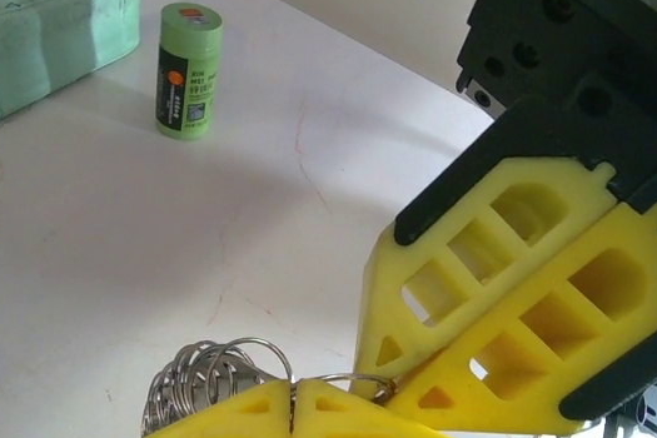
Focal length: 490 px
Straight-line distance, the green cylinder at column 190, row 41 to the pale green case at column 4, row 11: 0.142 m.
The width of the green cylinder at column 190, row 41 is 0.047 m.
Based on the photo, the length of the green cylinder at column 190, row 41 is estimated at 0.115 m.
